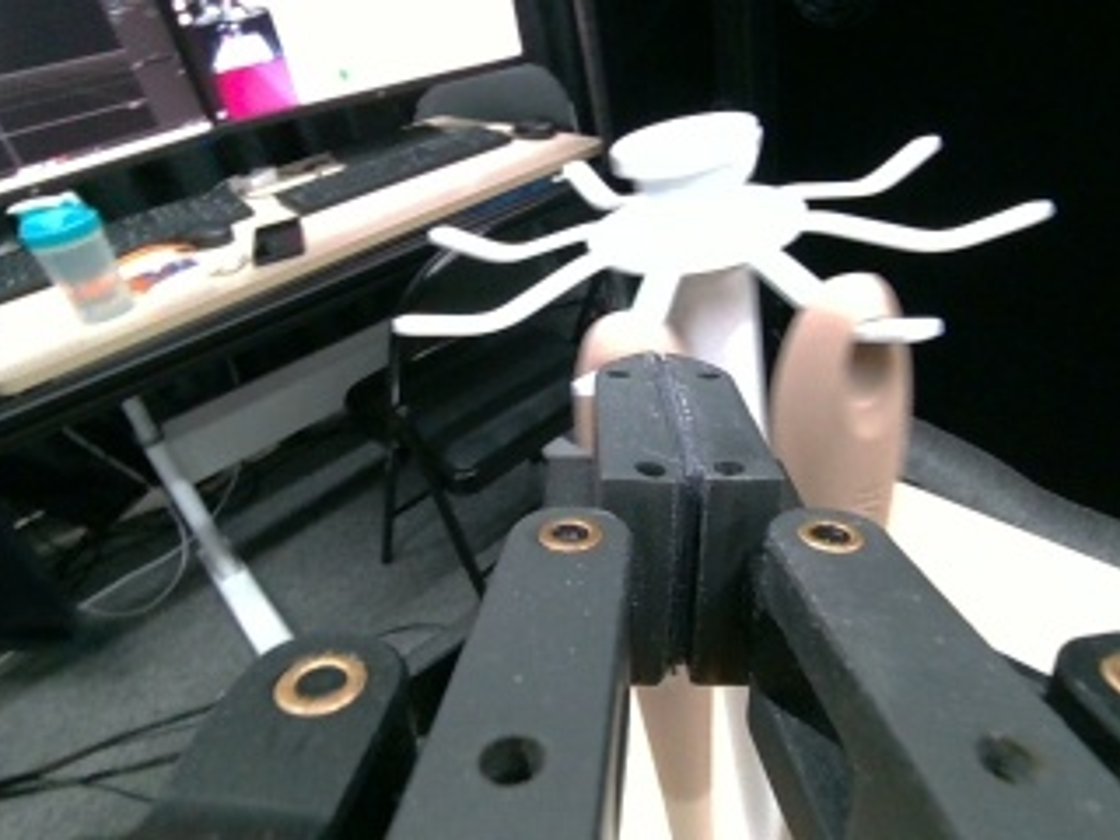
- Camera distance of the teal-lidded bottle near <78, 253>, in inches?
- about 39.0 in
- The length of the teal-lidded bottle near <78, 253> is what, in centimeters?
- about 16.0 cm
